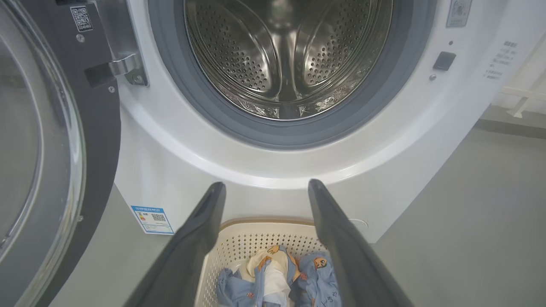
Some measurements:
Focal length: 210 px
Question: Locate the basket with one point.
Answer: (243,243)

